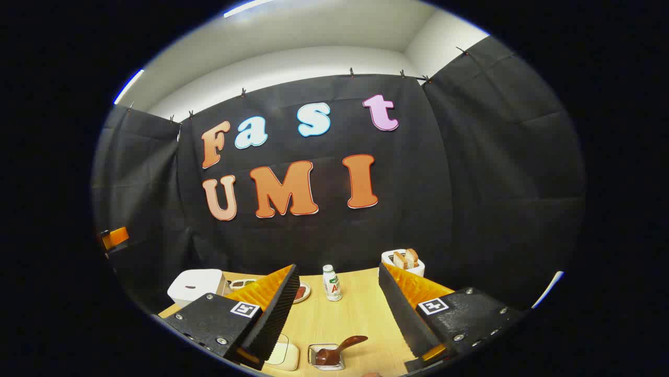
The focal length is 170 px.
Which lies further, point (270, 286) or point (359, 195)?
point (359, 195)

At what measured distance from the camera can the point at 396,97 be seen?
2.765 feet

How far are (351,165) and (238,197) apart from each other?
26.47 inches

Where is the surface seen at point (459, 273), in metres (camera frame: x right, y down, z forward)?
(0.716, 0.527, 0.661)

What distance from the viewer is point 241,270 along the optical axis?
877 millimetres

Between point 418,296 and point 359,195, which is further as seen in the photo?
point 359,195

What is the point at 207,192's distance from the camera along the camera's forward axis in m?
0.868

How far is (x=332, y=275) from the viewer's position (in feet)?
1.705

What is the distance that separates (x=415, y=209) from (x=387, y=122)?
1.871 feet

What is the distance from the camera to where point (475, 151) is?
577 mm

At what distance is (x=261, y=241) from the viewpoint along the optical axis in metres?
0.856

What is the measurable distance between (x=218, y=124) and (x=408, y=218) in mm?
1405

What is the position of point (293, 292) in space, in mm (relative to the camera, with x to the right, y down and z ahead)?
(-36, 98, 118)

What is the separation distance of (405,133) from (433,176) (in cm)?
32.0

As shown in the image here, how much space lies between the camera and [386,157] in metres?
0.842

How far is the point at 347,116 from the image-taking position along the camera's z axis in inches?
33.27

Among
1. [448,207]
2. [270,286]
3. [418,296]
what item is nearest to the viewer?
[418,296]

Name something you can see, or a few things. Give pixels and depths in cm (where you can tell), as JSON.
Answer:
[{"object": "white toaster", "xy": [417, 269], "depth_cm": 42.9}, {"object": "small plate", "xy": [302, 292], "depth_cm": 59.3}, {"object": "small white bottle", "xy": [331, 283], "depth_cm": 51.2}, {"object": "small clear container", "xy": [281, 355]}]
